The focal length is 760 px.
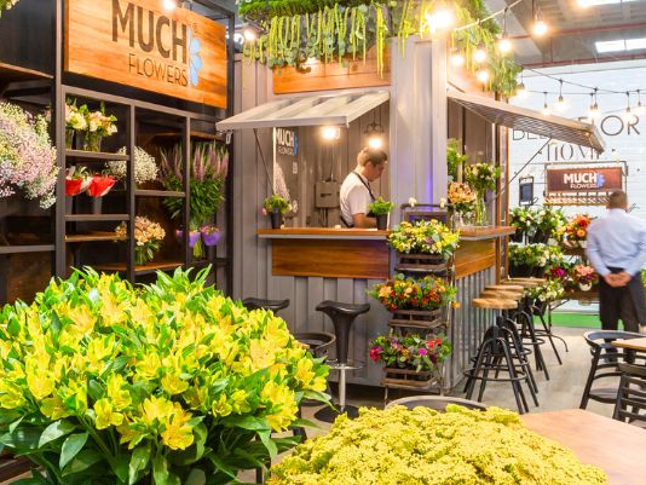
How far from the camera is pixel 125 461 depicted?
94 centimetres

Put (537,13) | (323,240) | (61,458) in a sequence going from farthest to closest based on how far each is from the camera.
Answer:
(537,13) → (323,240) → (61,458)

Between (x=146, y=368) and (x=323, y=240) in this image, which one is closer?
(x=146, y=368)

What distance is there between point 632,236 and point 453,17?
279cm

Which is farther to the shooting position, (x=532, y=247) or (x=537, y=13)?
(x=537, y=13)

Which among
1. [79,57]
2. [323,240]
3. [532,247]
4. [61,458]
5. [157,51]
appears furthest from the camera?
[532,247]

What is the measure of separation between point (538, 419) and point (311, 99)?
13.5ft

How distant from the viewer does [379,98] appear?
6.19 metres

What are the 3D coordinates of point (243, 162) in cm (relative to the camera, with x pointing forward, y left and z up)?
(671, 72, 71)

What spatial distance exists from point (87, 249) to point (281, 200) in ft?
6.05

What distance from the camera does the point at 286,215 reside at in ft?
23.4

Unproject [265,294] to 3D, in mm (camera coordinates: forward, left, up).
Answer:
(6677, 527, -449)

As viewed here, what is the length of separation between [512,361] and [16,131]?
3.90m

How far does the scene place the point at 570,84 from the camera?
543 inches

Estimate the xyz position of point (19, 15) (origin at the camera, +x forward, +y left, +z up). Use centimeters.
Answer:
(459, 193, 145)

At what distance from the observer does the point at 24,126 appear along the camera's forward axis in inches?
156

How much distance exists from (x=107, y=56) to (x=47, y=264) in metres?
1.40

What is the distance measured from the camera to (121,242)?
207 inches

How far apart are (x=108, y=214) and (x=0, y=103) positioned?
1.18 m

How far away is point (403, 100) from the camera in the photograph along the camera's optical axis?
6.24 meters

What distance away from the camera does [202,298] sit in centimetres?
118

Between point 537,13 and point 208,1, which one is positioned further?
point 537,13

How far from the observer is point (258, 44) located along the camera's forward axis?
6.09 metres
